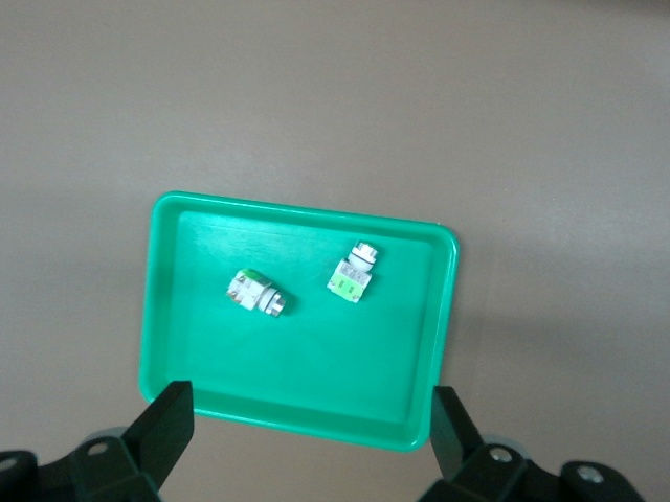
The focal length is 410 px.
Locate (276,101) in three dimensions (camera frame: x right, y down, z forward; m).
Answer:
(-0.069, -0.171, 0.451)

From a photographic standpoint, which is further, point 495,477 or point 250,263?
point 250,263

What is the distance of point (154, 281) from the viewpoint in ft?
1.520

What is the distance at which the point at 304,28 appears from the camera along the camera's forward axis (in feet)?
1.449

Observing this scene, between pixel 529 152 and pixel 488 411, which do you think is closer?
pixel 529 152

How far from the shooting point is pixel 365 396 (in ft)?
1.545

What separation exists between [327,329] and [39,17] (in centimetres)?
49.2

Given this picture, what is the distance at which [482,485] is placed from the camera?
0.090 meters

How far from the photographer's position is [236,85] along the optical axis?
45.4 cm

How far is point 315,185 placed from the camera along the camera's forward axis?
0.456 metres

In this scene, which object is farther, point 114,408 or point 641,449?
point 114,408

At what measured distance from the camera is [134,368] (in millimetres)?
495

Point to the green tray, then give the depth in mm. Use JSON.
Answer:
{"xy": [304, 403], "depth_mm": 479}

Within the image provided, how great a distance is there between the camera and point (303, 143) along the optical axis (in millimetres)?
453

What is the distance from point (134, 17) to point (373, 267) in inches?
15.47

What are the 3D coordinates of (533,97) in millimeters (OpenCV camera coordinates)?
(206, -167, 426)

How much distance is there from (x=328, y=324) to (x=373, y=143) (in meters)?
0.210

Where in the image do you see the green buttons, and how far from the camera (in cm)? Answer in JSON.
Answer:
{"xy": [253, 293], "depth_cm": 43.5}

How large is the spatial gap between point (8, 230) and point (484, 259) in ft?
1.864
